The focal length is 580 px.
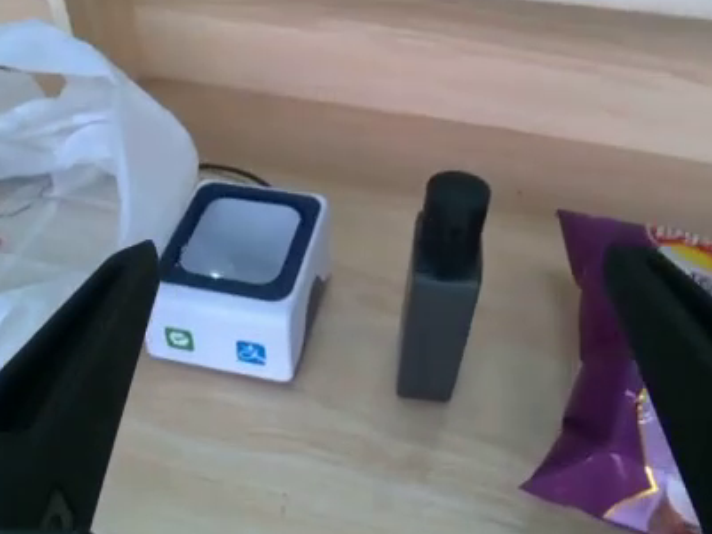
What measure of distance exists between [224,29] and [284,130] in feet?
0.40

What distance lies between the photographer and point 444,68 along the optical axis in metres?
0.57

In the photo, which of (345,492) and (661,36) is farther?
(661,36)

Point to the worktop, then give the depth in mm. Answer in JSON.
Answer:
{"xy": [363, 478], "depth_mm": 329}

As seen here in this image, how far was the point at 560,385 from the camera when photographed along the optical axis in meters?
0.38

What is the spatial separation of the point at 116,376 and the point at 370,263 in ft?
1.23

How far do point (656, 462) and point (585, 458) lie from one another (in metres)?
0.03

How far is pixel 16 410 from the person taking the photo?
8.1 centimetres

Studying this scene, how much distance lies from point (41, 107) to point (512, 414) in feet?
1.53

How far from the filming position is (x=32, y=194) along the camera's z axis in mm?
495

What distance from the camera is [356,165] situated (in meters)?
0.57

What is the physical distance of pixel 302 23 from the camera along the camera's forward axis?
1.901 ft

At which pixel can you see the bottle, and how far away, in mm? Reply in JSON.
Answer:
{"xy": [434, 318], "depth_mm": 310}

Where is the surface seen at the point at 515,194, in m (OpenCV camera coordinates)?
(0.151, -0.069, 0.551)

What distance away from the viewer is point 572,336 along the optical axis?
1.376 ft

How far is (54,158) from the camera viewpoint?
0.51 metres

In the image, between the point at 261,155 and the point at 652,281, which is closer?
the point at 652,281

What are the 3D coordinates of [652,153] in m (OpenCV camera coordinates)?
(0.287, -0.110, 0.566)

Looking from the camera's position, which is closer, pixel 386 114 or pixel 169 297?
pixel 169 297
